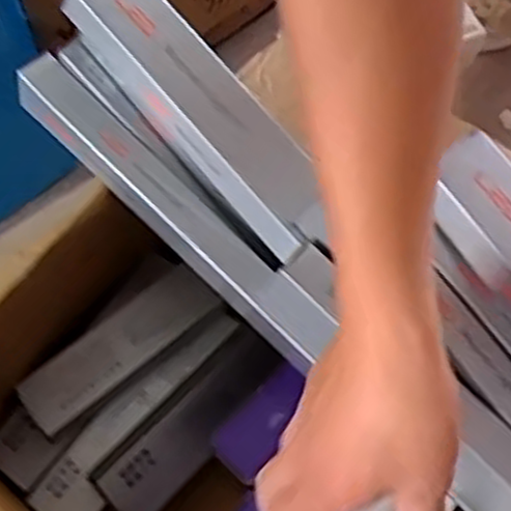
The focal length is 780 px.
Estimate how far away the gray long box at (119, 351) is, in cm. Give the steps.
Edges: (29, 416), (200, 280)
True span ≈ 19.8 cm
Span in pixels = √((200 − 29)² + (416 − 280)²) = 218 px
Depth = focal length × true span / span in pixels = 780 × 19.8 / 218 = 70.8 cm
